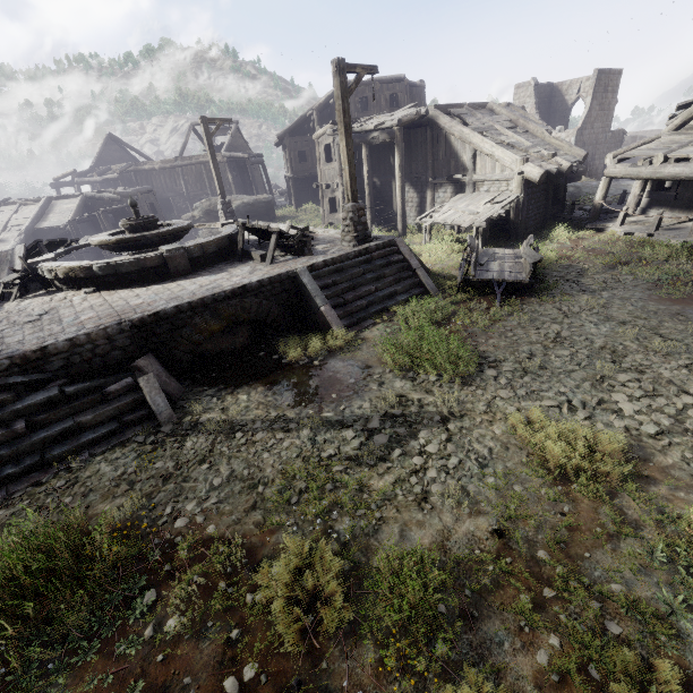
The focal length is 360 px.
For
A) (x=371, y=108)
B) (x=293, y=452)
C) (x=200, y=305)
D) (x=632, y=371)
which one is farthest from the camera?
(x=371, y=108)

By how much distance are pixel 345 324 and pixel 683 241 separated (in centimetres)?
1193

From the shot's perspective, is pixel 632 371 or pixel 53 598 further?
pixel 632 371

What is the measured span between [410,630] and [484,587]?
884 mm

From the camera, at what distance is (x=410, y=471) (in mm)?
5147

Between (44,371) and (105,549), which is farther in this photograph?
(44,371)

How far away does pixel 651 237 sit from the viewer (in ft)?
43.7

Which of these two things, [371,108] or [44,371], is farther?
[371,108]

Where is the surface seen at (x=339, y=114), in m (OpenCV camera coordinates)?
(-0.20, -6.44, 10.08)

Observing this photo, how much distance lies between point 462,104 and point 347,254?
13866mm

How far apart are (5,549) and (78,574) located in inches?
52.9

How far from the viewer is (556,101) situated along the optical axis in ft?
112

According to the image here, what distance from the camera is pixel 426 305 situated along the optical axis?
934 cm

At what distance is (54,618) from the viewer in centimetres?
398

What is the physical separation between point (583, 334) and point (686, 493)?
435 centimetres

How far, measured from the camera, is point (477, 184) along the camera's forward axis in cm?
1690

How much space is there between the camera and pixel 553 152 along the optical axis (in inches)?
642

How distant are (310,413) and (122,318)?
4.37 metres

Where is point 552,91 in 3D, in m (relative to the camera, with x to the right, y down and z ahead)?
(19.44, -24.14, 33.88)

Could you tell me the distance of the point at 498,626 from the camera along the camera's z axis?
11.3 feet

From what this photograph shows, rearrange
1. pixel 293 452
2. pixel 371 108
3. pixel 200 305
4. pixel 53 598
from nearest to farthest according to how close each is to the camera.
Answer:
1. pixel 53 598
2. pixel 293 452
3. pixel 200 305
4. pixel 371 108

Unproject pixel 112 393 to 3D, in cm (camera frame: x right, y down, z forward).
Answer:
(-437, 88, 687)

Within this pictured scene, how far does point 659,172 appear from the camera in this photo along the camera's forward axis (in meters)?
13.1
